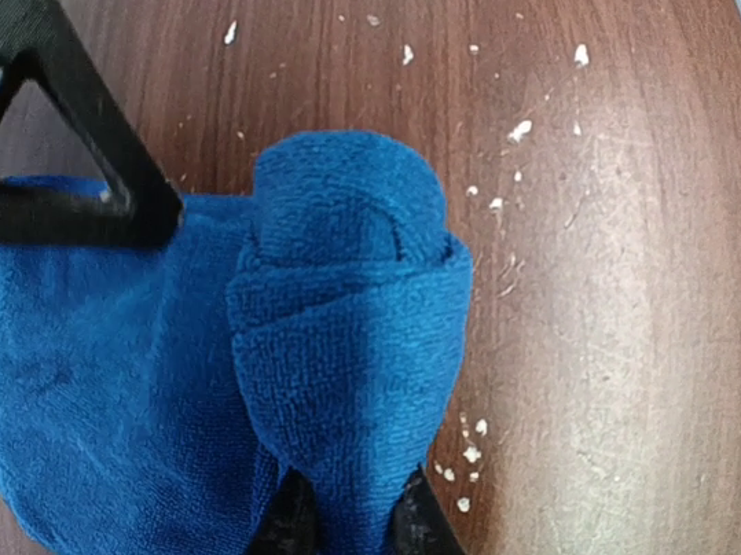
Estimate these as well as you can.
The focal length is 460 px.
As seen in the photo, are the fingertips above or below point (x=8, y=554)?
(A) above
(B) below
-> A
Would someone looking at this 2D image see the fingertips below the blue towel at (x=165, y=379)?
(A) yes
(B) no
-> A
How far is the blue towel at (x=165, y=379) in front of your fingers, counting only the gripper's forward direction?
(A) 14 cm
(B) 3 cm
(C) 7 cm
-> B
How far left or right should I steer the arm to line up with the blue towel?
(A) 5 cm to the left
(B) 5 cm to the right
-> A
